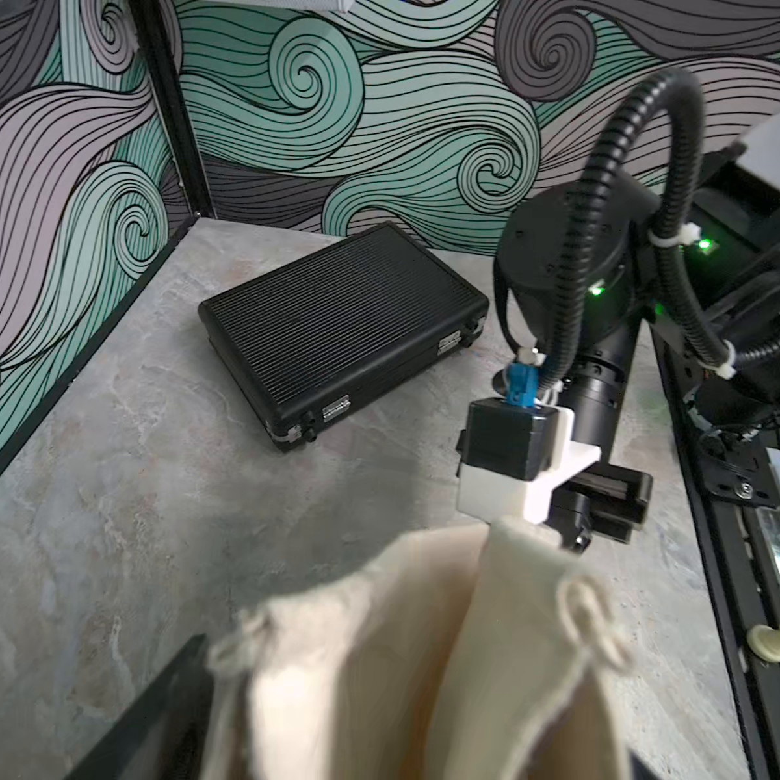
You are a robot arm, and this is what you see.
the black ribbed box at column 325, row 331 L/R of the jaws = Left
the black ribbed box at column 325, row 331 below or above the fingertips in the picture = Above
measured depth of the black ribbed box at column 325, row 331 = 499 millimetres
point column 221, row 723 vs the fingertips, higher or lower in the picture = Lower
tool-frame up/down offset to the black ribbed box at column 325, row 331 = 77 millimetres down
